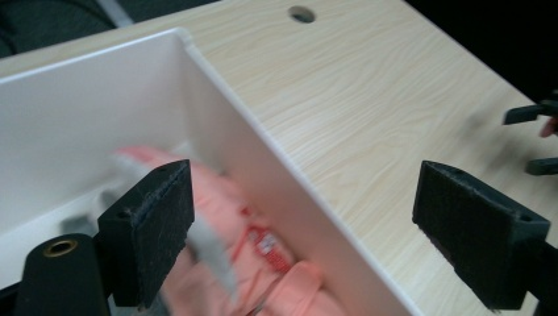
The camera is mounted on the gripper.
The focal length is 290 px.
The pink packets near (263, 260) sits 25 cm from the camera.
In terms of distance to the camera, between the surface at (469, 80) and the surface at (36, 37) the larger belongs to the surface at (36, 37).
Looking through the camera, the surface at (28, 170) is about 22 cm away.
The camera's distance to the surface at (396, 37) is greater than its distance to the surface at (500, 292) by 46 cm.
